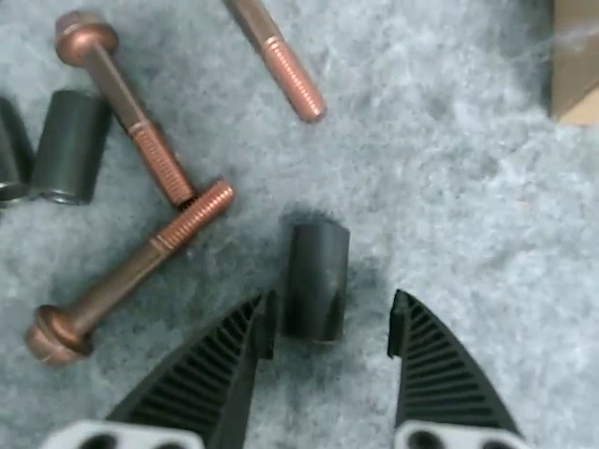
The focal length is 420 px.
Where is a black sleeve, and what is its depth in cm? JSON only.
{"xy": [315, 279], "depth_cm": 12.1}
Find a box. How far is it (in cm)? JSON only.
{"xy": [576, 56], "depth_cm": 12.8}
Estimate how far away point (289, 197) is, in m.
0.139
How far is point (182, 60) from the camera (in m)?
0.149
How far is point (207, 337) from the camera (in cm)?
10.2
